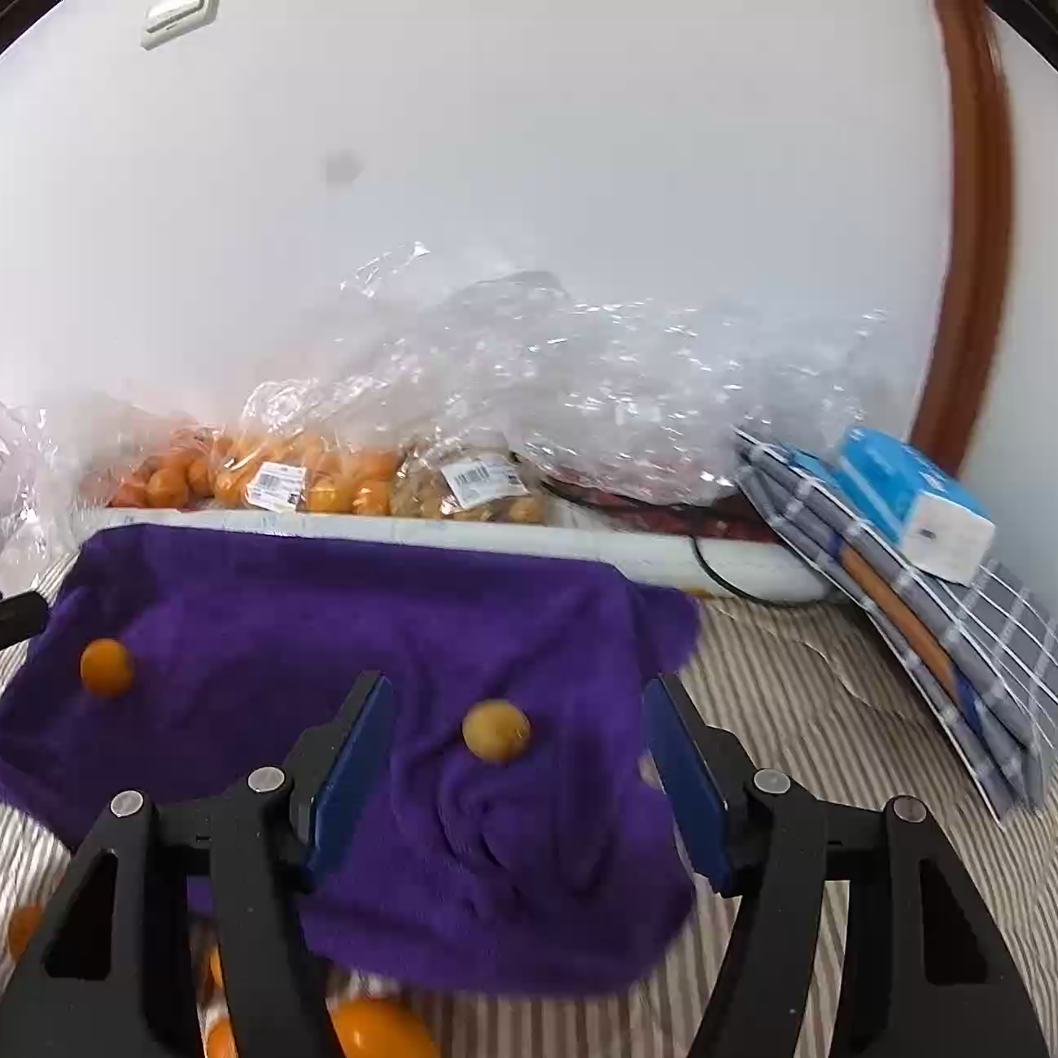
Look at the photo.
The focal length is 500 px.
**Question:** I'm about to grab the yellow-brown fruit at pixel (496,732). How wide is it?
**Answer:** 29 mm.

**Question:** How far does the yellow-brown fruit at pixel (496,732) lie from the point of view of this shot?
**Answer:** 197 mm.

**Question:** Give the depth of the blue box at pixel (915,504) relative to the camera.
**Answer:** 257 mm.

